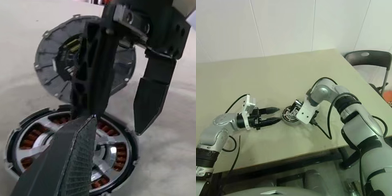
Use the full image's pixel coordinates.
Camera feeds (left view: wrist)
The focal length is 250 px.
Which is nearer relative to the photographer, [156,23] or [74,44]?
[156,23]

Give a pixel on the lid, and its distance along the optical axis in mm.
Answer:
(56, 58), 216 mm

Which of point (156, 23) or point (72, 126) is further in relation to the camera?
point (156, 23)

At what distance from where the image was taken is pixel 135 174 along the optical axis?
0.636ft

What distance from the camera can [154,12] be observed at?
15.1cm

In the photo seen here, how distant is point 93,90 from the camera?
16.8cm

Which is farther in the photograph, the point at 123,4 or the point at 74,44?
the point at 74,44

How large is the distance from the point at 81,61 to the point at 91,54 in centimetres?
1.2

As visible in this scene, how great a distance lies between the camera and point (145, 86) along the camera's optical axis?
0.635 ft

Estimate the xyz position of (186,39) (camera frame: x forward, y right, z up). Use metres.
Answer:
(0.177, 0.065, 0.043)

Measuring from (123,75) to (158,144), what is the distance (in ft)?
0.234

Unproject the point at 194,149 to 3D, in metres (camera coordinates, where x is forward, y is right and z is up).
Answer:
(0.222, 0.089, -0.048)

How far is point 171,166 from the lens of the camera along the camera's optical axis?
0.667ft

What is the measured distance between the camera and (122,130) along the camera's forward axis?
0.199 m

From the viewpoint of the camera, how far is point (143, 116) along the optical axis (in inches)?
7.55

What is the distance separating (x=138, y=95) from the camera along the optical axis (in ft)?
0.636

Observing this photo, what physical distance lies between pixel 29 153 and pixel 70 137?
0.336 feet
